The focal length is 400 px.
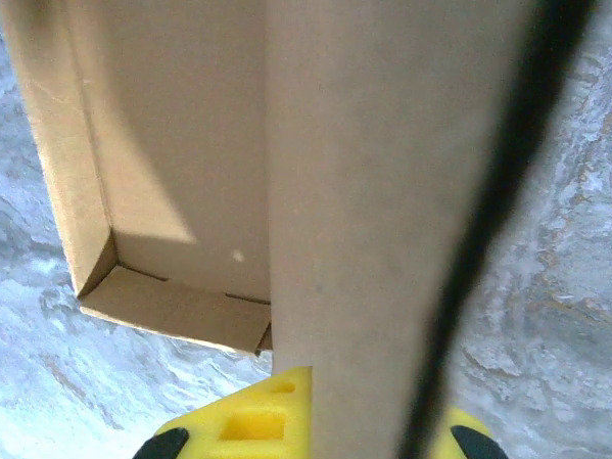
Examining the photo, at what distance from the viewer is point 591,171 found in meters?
0.266

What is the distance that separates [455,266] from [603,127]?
13.7cm

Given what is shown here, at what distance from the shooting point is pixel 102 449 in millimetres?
382

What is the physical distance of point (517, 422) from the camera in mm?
271

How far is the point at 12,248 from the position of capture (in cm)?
43.7

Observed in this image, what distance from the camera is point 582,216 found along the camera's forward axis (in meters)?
0.266

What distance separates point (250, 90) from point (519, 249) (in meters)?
0.214

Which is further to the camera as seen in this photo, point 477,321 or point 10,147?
point 10,147

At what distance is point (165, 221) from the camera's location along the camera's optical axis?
12.73 inches

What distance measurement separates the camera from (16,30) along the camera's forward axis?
0.775 feet

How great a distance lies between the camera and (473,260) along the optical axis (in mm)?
287

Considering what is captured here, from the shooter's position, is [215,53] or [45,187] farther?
[45,187]

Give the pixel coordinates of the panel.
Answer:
(384, 210)

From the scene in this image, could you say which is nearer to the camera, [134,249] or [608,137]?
[608,137]

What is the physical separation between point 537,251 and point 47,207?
1.519 ft

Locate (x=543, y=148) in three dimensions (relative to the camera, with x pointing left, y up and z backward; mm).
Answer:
(-168, 57, -276)

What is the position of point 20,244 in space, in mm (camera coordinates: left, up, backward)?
(308, -17, -433)

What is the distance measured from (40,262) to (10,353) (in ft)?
0.340
